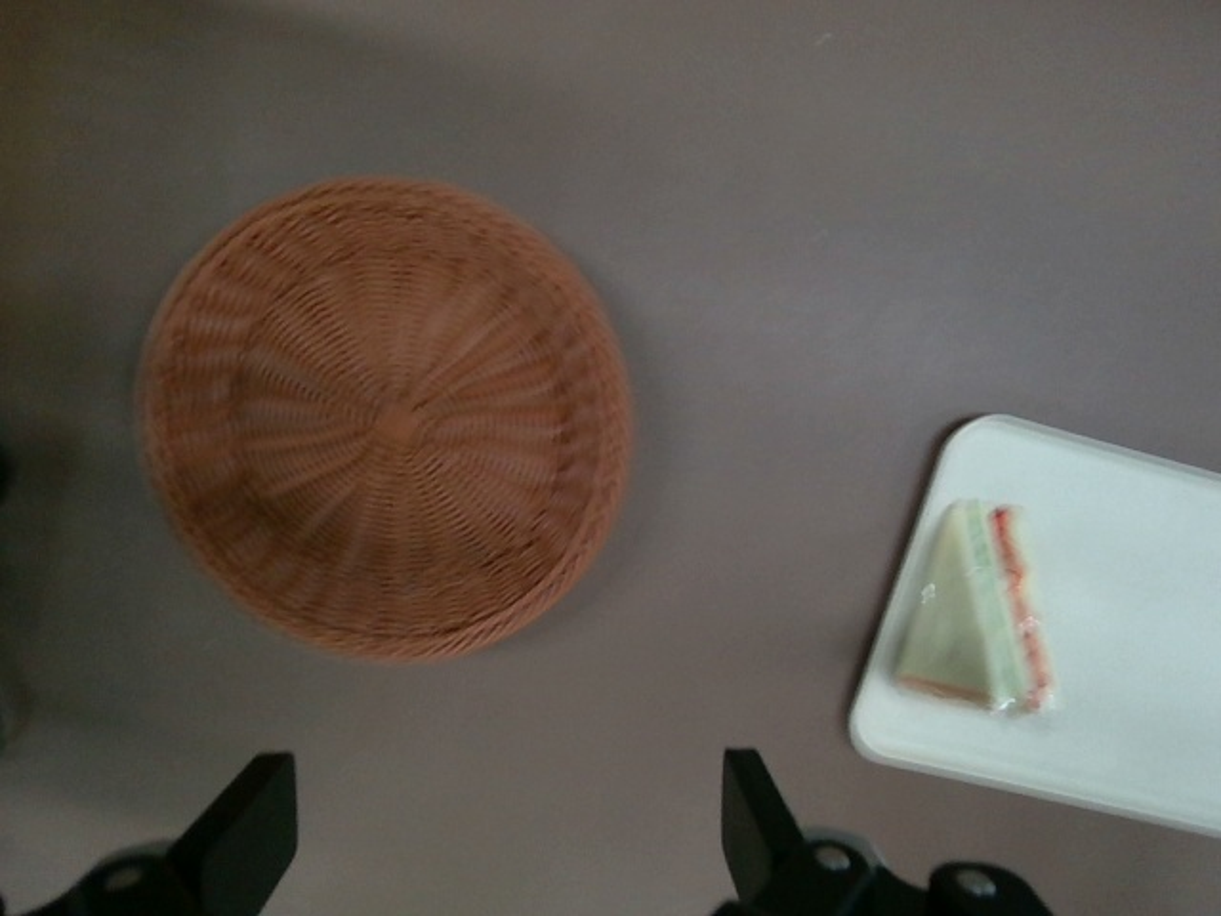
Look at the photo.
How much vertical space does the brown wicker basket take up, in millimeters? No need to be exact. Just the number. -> 60
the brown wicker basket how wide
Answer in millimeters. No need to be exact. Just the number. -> 289
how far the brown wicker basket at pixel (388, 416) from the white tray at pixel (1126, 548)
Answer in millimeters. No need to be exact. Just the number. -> 533
